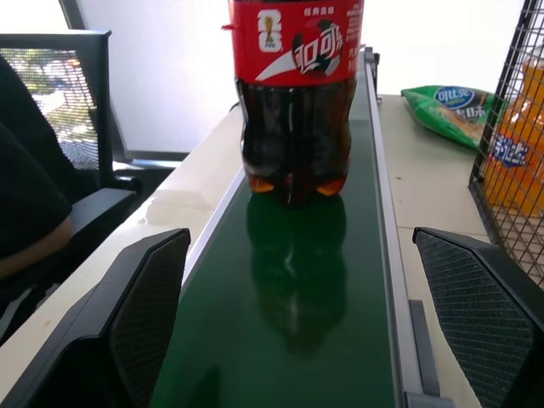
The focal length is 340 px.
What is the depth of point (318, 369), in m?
0.108
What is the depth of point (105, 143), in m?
0.669
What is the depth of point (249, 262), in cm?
15.1
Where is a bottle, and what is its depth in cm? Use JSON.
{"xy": [295, 47], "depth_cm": 14.5}
